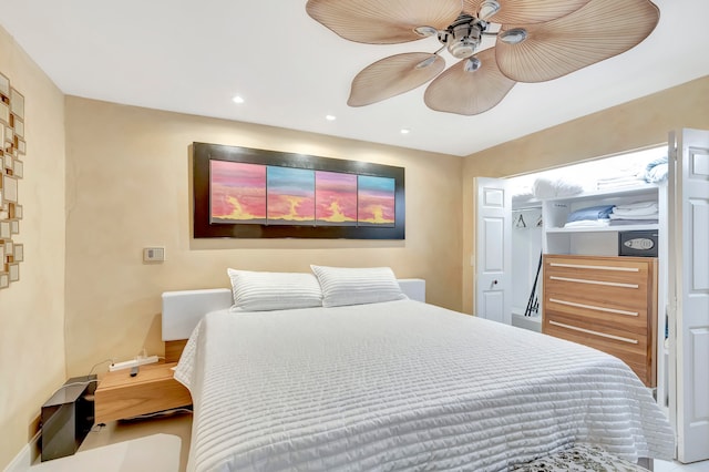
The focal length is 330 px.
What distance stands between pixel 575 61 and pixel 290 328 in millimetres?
1920

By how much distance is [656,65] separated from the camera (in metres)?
1.90

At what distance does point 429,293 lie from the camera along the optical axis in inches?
146

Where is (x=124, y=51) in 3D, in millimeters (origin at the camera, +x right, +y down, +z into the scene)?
(-1267, -1017, 1795)

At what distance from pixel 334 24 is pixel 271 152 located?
1875 mm

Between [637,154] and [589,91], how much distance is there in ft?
3.04

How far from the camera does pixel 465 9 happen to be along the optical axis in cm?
117

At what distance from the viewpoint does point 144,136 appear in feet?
8.29

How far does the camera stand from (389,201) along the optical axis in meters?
3.45

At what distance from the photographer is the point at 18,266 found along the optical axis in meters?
1.72

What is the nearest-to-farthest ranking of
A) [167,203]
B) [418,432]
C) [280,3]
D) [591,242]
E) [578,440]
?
[418,432], [578,440], [280,3], [167,203], [591,242]

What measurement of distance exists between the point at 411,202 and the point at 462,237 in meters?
0.85

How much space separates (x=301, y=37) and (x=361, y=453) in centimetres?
182

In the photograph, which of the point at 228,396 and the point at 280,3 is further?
the point at 280,3

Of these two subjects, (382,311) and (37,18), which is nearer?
(37,18)

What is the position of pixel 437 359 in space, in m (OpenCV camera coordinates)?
(0.36, 0.54, 1.43)

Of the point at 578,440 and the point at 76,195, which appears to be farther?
the point at 76,195

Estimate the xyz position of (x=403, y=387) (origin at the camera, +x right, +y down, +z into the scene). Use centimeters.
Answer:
(18, 54, 116)

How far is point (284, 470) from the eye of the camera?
0.83 metres

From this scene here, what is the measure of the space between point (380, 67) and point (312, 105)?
3.81ft

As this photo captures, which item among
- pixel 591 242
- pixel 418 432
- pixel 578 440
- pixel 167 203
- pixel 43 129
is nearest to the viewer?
pixel 418 432

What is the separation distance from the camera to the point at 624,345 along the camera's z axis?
257 cm

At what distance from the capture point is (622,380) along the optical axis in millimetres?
1380
